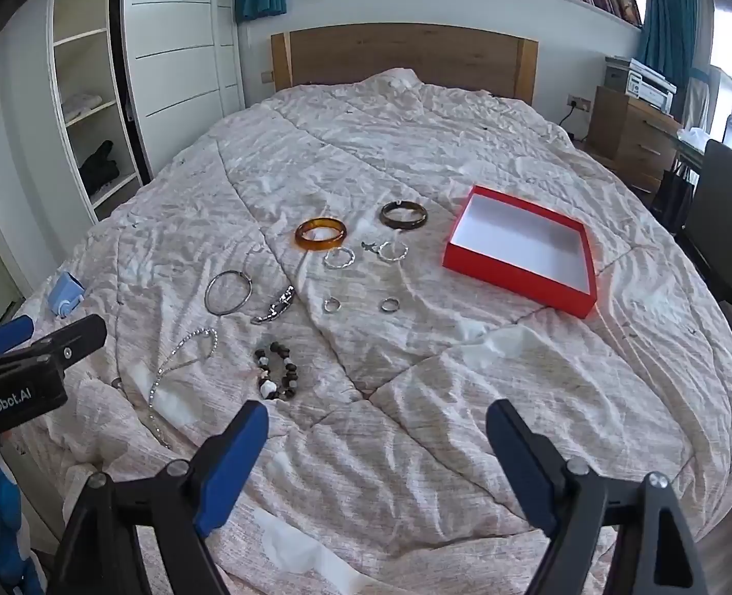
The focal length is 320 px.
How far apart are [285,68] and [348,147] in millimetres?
1374

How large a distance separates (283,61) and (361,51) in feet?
1.610

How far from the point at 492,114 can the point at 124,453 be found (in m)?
1.459

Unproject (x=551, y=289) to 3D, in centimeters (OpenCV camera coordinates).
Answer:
(22.1, -1.3, 33.0)

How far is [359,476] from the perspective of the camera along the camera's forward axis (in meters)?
0.218

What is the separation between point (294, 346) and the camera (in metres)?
0.328

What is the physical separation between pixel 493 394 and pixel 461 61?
186.1 centimetres

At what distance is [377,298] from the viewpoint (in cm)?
36.3

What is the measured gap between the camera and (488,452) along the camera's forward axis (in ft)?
0.712

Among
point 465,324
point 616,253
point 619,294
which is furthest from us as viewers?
point 616,253

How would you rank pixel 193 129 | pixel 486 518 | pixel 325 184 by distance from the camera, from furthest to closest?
pixel 193 129
pixel 325 184
pixel 486 518

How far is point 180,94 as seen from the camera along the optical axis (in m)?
1.111

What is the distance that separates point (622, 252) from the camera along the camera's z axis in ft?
1.399

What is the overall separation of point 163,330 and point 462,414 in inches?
14.01

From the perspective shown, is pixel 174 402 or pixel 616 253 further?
pixel 616 253

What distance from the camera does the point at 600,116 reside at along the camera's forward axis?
1.297m

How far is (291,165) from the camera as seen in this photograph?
67.9 centimetres

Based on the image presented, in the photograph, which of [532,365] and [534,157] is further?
[534,157]

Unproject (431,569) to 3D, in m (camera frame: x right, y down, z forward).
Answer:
(0.046, 0.197, 0.163)

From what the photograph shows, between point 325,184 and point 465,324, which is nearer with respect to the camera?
point 465,324

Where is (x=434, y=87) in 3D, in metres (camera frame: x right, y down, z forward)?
(0.317, -1.023, 1.259)

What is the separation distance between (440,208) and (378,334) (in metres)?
0.287

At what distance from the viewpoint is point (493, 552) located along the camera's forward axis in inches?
6.34
